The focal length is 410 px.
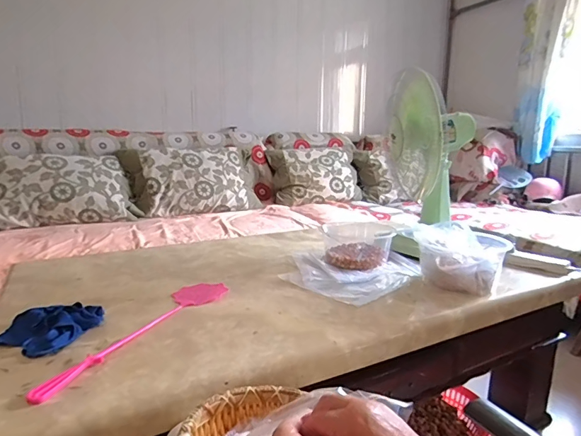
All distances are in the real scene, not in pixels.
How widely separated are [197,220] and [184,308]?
53.04 inches

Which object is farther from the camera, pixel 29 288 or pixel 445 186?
pixel 445 186

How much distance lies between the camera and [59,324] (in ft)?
2.495

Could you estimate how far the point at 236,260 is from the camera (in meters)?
1.277

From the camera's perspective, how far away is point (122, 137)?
2.524 meters

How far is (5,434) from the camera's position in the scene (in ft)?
1.700

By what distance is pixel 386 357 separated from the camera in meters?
0.804

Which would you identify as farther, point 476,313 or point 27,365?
point 476,313

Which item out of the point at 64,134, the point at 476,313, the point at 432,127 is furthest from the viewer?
the point at 64,134

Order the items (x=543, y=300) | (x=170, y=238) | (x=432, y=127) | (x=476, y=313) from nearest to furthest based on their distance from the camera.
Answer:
1. (x=476, y=313)
2. (x=543, y=300)
3. (x=432, y=127)
4. (x=170, y=238)

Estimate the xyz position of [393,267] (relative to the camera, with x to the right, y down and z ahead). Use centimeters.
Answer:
(30.0, 14.5, 118.4)

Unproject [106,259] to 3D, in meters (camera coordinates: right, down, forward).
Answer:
(-0.566, 0.127, 1.261)

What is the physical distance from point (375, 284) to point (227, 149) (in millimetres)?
1890

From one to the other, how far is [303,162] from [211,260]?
172.1 cm

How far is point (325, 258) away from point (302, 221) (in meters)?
1.098

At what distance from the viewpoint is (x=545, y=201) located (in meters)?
2.478

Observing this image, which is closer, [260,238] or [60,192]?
[260,238]

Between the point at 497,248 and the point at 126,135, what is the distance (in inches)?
88.11

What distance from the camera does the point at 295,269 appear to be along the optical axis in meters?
1.179

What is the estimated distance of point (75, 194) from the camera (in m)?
2.104

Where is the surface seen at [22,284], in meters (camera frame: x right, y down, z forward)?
(-0.682, 0.168, 1.044)

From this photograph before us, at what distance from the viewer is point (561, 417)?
4.264 feet

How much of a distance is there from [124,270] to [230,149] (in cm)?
169.4
